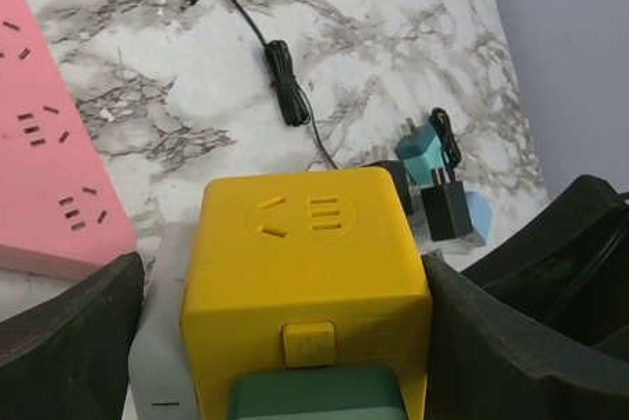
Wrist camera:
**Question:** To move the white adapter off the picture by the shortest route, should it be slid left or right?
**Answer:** left

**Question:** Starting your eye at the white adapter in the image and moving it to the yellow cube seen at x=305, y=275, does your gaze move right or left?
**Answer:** right

